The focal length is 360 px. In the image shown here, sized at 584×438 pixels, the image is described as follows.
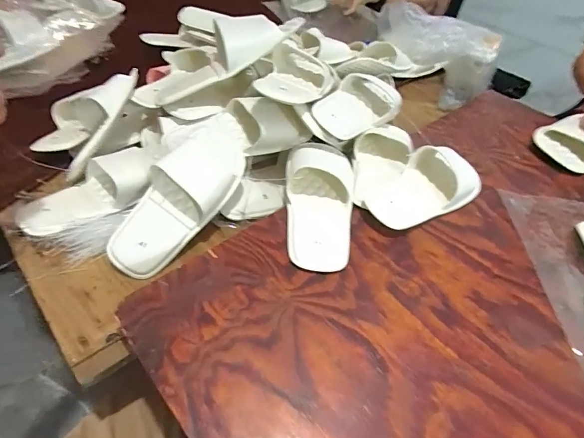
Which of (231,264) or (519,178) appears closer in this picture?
(231,264)

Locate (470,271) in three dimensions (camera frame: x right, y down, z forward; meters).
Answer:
(0.234, 0.068, 0.466)

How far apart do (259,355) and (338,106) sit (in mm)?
403

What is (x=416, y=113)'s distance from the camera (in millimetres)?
886

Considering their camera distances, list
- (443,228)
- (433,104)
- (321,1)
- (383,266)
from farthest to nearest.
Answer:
(321,1), (433,104), (443,228), (383,266)

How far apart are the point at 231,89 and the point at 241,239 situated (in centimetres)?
29.5

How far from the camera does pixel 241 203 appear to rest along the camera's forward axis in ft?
1.831

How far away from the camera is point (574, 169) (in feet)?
2.117

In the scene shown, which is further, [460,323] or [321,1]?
[321,1]

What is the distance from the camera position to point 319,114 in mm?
544

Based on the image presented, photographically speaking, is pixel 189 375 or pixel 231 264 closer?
pixel 189 375

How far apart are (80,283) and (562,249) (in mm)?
659

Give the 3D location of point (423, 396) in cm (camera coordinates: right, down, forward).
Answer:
(13.0, 17.6, 35.4)

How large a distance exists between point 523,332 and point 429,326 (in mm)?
115

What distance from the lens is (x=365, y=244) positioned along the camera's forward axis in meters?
0.482

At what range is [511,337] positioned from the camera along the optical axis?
409mm

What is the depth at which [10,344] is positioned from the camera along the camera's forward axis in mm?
989

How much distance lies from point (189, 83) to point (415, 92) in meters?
0.617

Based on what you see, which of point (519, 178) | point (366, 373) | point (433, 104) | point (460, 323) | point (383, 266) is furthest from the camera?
point (433, 104)

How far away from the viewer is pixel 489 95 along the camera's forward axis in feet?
2.734

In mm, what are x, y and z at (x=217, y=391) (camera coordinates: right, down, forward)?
(-70, 163, 337)

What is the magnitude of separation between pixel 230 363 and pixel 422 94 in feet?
2.772

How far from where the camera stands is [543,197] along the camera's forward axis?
572 millimetres
